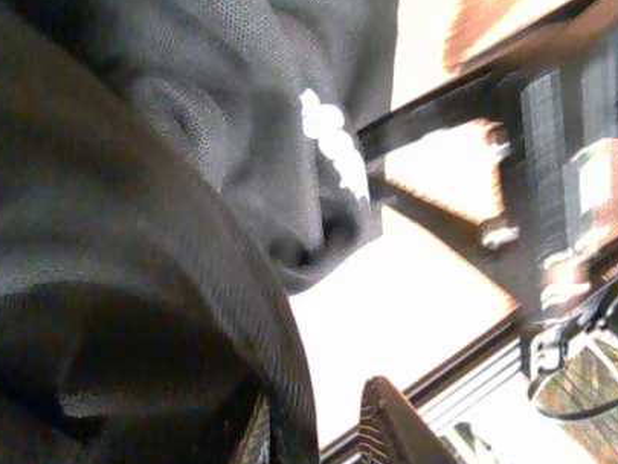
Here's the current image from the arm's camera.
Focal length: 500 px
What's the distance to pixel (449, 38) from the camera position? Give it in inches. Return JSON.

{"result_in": 8.5}

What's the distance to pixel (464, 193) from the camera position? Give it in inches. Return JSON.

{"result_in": 10.9}

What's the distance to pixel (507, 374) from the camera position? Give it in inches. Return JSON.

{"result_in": 15.5}

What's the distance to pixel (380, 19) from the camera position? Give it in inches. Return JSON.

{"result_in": 7.4}

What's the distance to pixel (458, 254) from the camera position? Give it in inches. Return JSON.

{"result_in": 5.3}

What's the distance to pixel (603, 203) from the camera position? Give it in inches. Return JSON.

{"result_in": 4.1}

